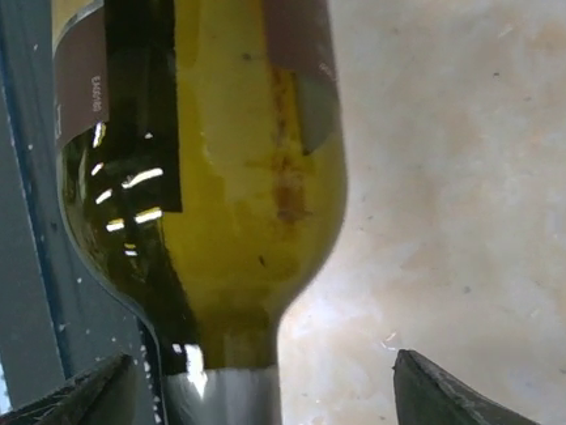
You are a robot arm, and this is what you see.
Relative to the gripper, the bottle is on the left.
